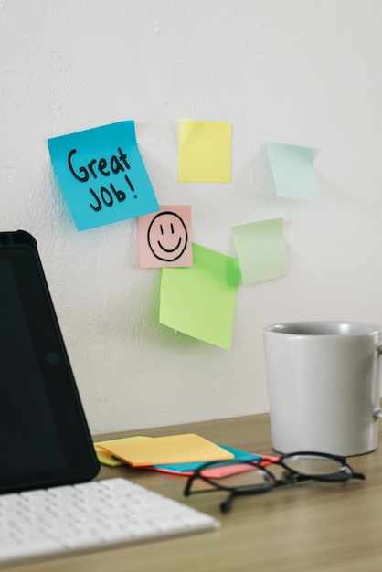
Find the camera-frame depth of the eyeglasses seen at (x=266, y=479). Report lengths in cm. 78.2 cm
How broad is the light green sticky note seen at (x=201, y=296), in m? 0.077 m
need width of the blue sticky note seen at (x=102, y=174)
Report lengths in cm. 7.1 cm
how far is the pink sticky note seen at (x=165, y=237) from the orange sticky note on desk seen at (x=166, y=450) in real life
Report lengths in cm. 18.6 cm
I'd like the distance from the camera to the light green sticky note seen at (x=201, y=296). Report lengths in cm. 97.1 cm
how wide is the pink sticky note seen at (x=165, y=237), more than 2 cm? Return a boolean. true
